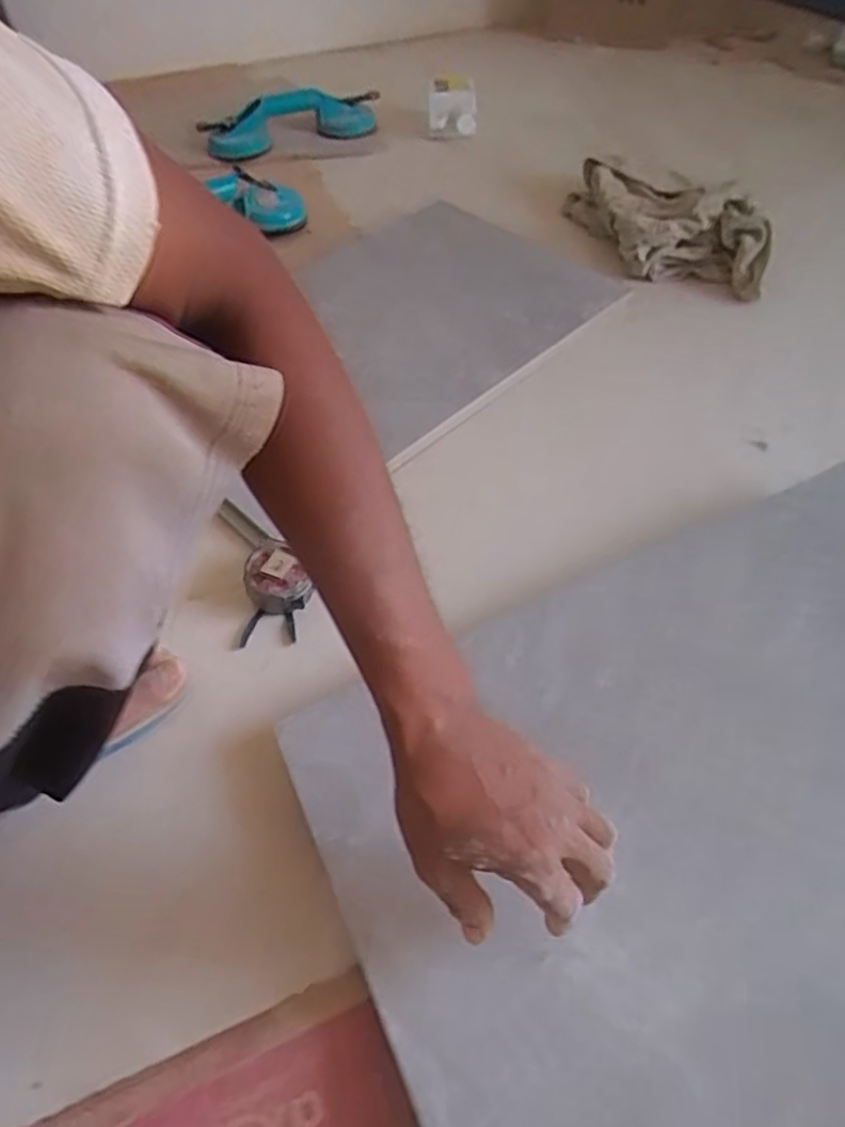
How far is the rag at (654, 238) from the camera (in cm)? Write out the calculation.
Opposite edges: (561, 209), (771, 254)
Real size: about 30.7 cm
Size in pixels = sqrt((771 - 561)^2 + (254 - 209)^2) = 215 px
Focal length: about 700 px
Distance = focal length * real size / size in pixels = 700 * 30.7 / 215 = 100.0 cm
